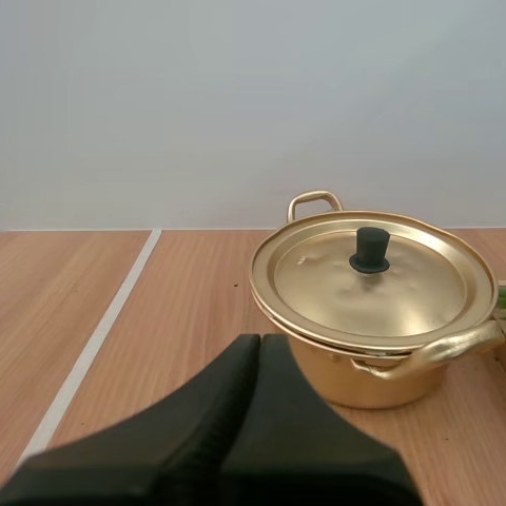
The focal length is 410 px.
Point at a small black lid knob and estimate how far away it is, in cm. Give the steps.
Pixel: (368, 260)
Edges: (369, 227), (369, 273)
Apparent size = 273 - 227 = 46 px
Real size: about 3.2 cm
Distance from the camera = focal length * real size / apparent size = 410 * 3.2 / 46 = 28.5 cm
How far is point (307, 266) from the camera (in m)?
0.297
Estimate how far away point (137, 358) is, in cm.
31.3
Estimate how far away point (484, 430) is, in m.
0.262
